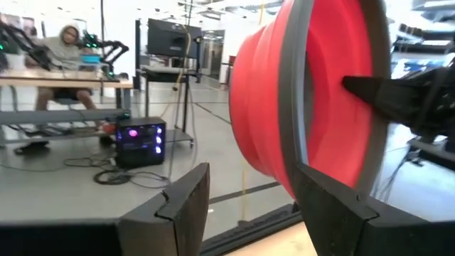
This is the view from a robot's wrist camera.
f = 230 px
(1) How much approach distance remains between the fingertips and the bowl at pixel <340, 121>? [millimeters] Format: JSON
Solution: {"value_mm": 136}
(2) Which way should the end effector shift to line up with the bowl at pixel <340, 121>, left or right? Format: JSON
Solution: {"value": "right"}
